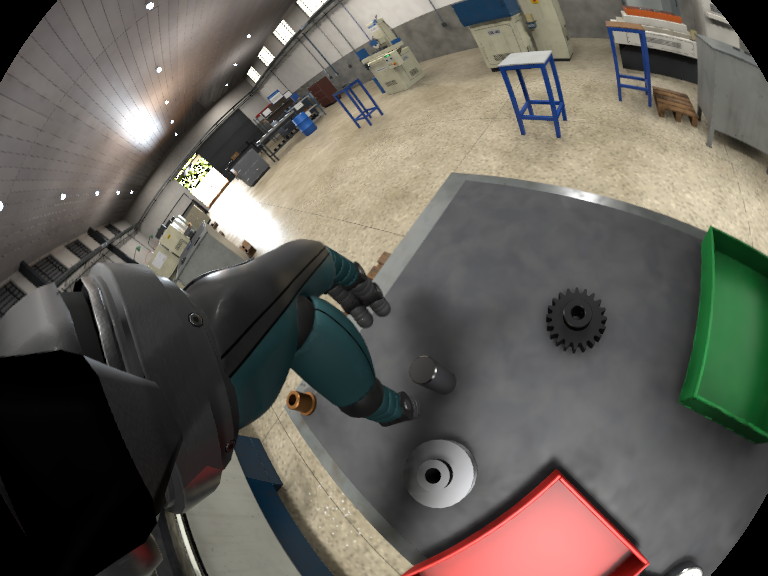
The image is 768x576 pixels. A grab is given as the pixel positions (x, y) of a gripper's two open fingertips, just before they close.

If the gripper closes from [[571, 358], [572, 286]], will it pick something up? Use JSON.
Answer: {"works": true}

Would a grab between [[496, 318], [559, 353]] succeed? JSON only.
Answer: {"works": false, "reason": "slips"}

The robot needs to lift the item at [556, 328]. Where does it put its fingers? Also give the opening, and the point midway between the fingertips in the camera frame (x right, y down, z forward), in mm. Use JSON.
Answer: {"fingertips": [[540, 311], [610, 331]], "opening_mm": 90, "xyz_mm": [215, 37, 238]}

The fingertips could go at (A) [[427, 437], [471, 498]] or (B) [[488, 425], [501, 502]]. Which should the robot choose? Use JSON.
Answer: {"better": "A", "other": "misses"}

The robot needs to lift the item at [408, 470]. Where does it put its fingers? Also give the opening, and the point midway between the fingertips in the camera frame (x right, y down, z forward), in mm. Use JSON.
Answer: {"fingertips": [[428, 437], [453, 507]], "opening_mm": 90, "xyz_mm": [62, 202, 233]}

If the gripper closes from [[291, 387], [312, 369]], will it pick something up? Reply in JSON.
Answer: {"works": false, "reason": "misses"}

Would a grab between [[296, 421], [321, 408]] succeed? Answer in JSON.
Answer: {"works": false, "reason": "slips"}

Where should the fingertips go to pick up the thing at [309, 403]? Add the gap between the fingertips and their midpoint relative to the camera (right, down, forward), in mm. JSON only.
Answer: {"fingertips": [[302, 419], [309, 388]], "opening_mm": 54, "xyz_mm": [-125, 186, 381]}

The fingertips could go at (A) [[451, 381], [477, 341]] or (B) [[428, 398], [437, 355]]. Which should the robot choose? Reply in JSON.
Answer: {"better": "B", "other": "finger_hits_object"}

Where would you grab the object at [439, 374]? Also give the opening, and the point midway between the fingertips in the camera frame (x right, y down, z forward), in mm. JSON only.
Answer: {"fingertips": [[422, 396], [446, 356]], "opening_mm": 50, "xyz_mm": [54, 95, 268]}

